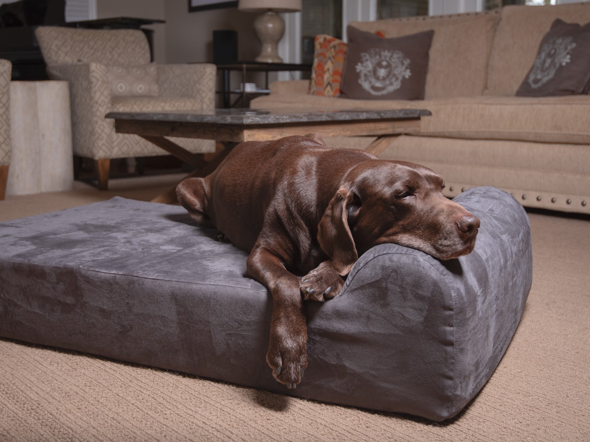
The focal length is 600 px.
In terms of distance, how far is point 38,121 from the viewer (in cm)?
382

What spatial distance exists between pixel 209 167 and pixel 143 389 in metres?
1.66

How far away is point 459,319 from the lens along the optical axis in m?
1.12

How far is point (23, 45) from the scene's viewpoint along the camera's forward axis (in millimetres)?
5298

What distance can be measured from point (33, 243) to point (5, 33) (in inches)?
180

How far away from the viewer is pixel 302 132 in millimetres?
2621

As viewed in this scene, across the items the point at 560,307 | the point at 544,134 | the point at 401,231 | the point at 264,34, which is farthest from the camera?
the point at 264,34

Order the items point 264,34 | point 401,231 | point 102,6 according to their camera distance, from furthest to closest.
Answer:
1. point 102,6
2. point 264,34
3. point 401,231

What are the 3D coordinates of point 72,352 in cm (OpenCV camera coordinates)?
(-58, 34, 156)

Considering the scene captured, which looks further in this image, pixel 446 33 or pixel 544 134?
pixel 446 33

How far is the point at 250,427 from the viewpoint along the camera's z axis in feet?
3.91

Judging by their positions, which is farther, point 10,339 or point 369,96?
point 369,96

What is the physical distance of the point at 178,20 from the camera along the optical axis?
24.3 feet

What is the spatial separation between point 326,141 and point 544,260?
1.95 meters

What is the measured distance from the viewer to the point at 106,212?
213 centimetres

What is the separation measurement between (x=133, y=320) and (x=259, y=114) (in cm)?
135

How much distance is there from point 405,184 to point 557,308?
95 centimetres

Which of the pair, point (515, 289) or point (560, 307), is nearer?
point (515, 289)

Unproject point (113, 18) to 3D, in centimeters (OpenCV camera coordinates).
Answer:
(-182, -204, 602)

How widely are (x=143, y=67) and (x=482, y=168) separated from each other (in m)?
2.76

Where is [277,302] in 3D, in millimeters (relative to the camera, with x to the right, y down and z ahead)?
(-35, 168, 1229)

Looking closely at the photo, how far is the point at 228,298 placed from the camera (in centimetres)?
132

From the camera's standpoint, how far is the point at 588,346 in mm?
1557
